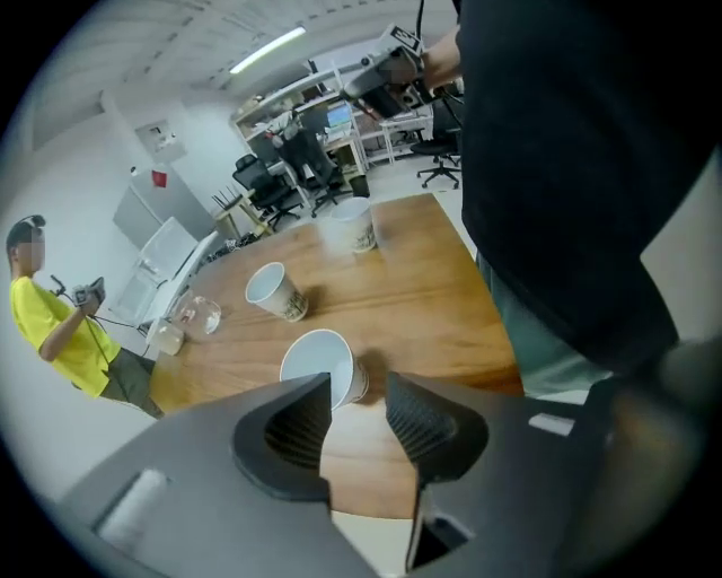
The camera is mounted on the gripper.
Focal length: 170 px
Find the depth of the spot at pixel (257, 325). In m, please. Looks like 0.307 metres.
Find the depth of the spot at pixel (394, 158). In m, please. Looks like 2.649 metres.
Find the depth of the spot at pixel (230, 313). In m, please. Looks like 0.358 metres.
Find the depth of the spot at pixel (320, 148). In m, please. Looks like 1.532 metres.
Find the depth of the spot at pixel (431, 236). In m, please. Looks like 0.309 metres.
